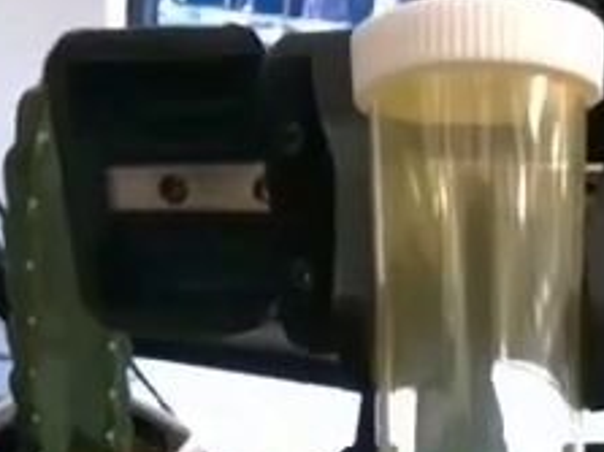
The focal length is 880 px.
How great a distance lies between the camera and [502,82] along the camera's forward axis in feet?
0.300

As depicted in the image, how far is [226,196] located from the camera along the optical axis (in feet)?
0.628

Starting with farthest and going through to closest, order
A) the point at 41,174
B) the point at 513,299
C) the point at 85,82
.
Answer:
the point at 41,174
the point at 85,82
the point at 513,299

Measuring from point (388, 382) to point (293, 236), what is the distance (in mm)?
84

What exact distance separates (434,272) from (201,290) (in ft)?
0.363

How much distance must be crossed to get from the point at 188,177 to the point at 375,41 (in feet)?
0.333

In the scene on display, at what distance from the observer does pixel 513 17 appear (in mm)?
91

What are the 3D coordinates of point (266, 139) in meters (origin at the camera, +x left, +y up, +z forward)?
(0.006, 0.017, 0.178)

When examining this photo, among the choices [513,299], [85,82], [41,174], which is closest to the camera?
[513,299]

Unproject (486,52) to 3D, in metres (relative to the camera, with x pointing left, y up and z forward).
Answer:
(-0.019, 0.018, 0.091)

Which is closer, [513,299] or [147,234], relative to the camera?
[513,299]

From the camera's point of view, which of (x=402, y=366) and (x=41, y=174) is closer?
(x=402, y=366)

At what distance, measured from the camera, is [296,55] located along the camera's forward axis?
171 millimetres

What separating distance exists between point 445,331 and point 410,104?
0.080 feet

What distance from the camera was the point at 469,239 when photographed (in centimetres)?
9.1

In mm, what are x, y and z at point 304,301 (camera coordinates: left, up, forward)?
(-1, -16, 179)

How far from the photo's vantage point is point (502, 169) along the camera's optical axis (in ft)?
0.298

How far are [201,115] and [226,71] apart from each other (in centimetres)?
1.0

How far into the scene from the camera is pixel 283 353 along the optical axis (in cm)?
99.2

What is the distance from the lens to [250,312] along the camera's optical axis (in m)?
0.195

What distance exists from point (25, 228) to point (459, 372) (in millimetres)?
392

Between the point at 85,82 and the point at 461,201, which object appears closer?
the point at 461,201

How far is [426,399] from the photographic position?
0.299ft
